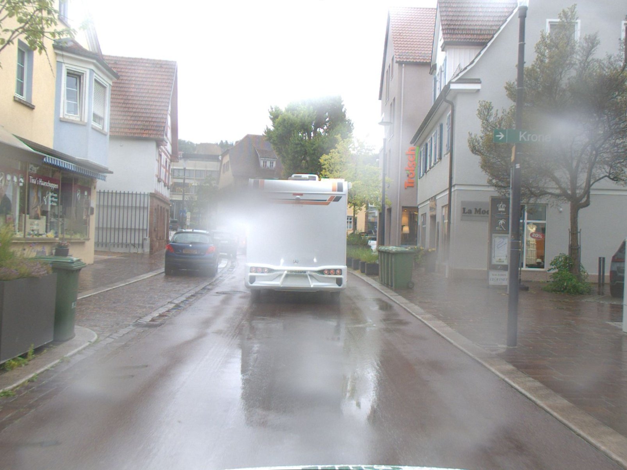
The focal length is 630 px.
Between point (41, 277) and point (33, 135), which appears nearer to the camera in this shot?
point (41, 277)

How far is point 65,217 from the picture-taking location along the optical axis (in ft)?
68.9

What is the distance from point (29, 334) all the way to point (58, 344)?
1146 millimetres

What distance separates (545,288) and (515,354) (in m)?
10.9

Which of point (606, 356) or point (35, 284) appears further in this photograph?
point (606, 356)

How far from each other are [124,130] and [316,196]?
22474 millimetres

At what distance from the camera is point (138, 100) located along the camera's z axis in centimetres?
3514

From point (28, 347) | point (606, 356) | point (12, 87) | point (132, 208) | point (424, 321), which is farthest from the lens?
point (132, 208)

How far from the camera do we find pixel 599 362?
7.42m

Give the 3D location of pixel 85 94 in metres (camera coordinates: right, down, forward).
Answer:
(-7.03, -4.14, 19.55)

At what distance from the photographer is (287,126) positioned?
37.9 meters

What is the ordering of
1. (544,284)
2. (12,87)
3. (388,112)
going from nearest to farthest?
(12,87) → (544,284) → (388,112)

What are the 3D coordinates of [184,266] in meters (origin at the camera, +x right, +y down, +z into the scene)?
(-4.38, 1.03, 21.50)

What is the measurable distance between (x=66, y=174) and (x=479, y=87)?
45.6ft

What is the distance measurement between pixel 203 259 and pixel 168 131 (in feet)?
64.2

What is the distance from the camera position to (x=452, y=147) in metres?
21.9

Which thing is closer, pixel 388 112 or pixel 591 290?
pixel 591 290

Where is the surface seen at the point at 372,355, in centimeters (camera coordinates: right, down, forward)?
(75, 145, 795)

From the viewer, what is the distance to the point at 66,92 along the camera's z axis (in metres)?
19.1

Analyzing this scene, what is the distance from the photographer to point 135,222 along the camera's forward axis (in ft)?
109

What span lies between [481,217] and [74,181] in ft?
44.2

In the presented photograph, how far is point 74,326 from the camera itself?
863 cm

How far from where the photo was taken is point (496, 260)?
18.5 m
